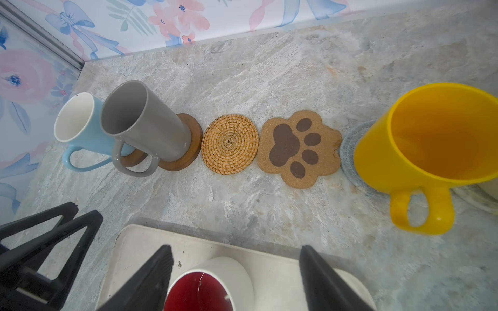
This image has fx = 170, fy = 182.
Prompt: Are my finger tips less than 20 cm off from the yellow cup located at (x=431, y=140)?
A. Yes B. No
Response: B

